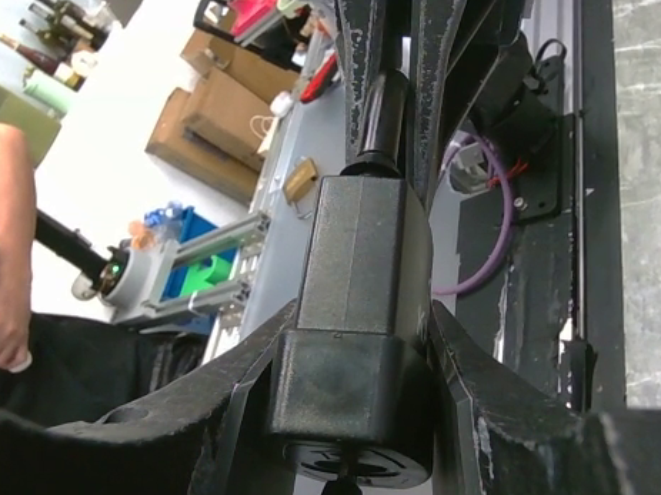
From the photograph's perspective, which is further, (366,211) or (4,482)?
(366,211)

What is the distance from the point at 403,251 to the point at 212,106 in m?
2.527

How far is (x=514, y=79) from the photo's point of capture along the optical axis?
1.554 ft

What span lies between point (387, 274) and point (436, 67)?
62mm

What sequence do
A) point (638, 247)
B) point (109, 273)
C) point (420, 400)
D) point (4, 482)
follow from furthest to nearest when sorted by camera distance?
point (109, 273) > point (638, 247) > point (420, 400) > point (4, 482)

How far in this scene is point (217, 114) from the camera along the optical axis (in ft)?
8.185

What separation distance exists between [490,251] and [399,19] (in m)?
0.424

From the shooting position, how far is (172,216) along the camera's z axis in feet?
7.251

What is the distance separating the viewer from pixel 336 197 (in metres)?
0.101

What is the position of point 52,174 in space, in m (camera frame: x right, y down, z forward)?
(-1.091, -0.288, 2.312)

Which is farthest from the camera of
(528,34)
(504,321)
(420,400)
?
(528,34)

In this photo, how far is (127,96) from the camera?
2.557 metres

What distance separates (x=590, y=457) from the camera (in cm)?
3.5

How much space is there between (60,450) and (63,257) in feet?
3.554

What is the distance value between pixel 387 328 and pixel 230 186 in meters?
2.606

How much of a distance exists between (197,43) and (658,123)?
99.06 inches

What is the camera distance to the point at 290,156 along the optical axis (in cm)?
95.9

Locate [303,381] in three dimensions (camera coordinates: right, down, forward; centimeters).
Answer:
(-0.4, 2.0, 8.6)

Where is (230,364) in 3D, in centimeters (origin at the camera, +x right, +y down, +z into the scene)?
(-1.7, 2.0, 9.9)

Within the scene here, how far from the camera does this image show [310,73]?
1.052 metres

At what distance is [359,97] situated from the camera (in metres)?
0.135

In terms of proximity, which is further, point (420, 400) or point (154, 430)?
point (420, 400)

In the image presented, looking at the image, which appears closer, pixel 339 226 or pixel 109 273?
pixel 339 226
